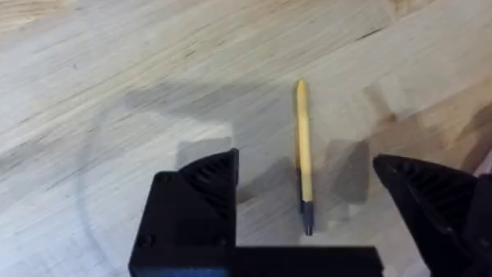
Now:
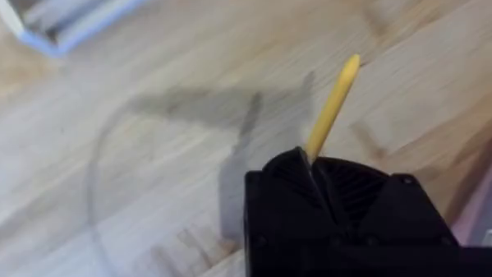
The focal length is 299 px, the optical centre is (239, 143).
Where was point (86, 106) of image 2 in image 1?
[102, 44]
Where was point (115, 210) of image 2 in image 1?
[122, 151]
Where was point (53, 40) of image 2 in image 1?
out of view
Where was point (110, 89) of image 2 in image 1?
[127, 29]
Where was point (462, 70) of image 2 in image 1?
[475, 44]
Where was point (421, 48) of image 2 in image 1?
[437, 18]
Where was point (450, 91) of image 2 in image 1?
[462, 64]
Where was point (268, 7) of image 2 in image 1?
out of view
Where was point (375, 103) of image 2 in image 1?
[389, 69]
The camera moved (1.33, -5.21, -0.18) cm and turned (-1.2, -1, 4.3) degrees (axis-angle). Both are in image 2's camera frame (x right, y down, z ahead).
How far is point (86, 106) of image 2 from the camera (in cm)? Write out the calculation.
Same point in image 1: (102, 44)
Lens distortion: small
Without the rotation = (102, 44) rotated by (1.2, 1, -4.3) degrees = (100, 48)
Disparity in y = 48 - 106 = -58 px
Pixels from centre = 48 - 143 = -95 px
Depth = (focal length * move down - pixels from centre * move ahead) / disparity = (299 * (-5.21) - (-95) * (-0.18)) / (-58) = (-1557.79 - 17.1) / (-58) = -1574.89 / (-58) = 27.2 cm
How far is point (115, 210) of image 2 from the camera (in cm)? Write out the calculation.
Same point in image 1: (122, 151)
Lens distortion: small
Without the rotation = (122, 151) rotated by (1.2, 1, -4.3) degrees = (129, 153)
Disparity in y = 153 - 210 = -57 px
Pixels from centre = 153 - 143 = 10 px
Depth = (focal length * move down - pixels from centre * move ahead) / disparity = (299 * (-5.21) - 10 * (-0.18)) / (-57) = (-1557.79 - (-1.8)) / (-57) = -1555.99 / (-57) = 27.3 cm
